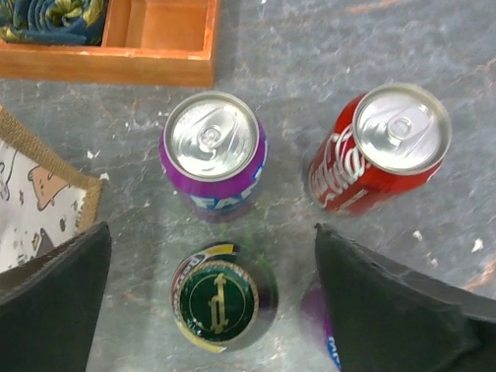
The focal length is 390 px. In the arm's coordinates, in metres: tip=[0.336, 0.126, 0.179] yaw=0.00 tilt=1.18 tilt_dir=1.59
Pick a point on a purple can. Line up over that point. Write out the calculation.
Purple can: pixel (213, 142)
Where the gripper would land: (217, 251)
Gap right in the picture ≈ -0.002 m
Gap up in the picture ≈ 0.062 m
Picture right, in the arm's axes = (cos(yaw), sin(yaw)) = (cos(0.00), sin(0.00)) = (1.000, 0.000)
Picture up, in the arm's axes = (-sin(yaw), cos(yaw)) = (0.000, 1.000)
Move = gap right × picture right + gap up × picture up = -0.002 × (1.000, 0.000) + 0.062 × (0.000, 1.000) = (-0.002, 0.062) m
Target = tip + move = (0.336, 0.126) + (-0.002, 0.062) = (0.334, 0.188) m
Distance to move = √((-0.002)² + 0.062²) = 0.062 m
Lined up to begin with (within 0.02 m)? 0.062 ≥ 0.02, so no
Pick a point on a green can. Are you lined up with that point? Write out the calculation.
Green can: pixel (223, 289)
Where the gripper would land: (217, 251)
Gap right in the picture ≈ 0.003 m
Gap up in the picture ≈ -0.019 m
Picture right, in the arm's axes = (cos(yaw), sin(yaw)) = (cos(0.00), sin(0.00)) = (1.000, 0.000)
Picture up, in the arm's axes = (-sin(yaw), cos(yaw)) = (0.000, 1.000)
Move = gap right × picture right + gap up × picture up = 0.003 × (1.000, 0.000) + (-0.019) × (0.000, 1.000) = (0.003, -0.019) m
Target = tip + move = (0.336, 0.126) + (0.003, -0.019) = (0.339, 0.107) m
Distance to move = √(0.003² + (-0.019)²) = 0.019 m
Lined up (within 0.02 m)? 0.019 < 0.02, so yes
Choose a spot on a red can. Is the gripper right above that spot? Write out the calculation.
Red can: pixel (386, 147)
Where the gripper would land: (217, 251)
Gap right in the picture ≈ 0.093 m
Gap up in the picture ≈ 0.058 m
Picture right, in the arm's axes = (cos(yaw), sin(yaw)) = (cos(0.00), sin(0.00)) = (1.000, 0.000)
Picture up, in the arm's axes = (-sin(yaw), cos(yaw)) = (0.000, 1.000)
Move = gap right × picture right + gap up × picture up = 0.093 × (1.000, 0.000) + 0.058 × (0.000, 1.000) = (0.093, 0.058) m
Target = tip + move = (0.336, 0.126) + (0.093, 0.058) = (0.429, 0.184) m
Distance to move = √(0.093² + 0.058²) = 0.110 m
Lined up (within 0.02 m)? 0.110 ≥ 0.02, so no
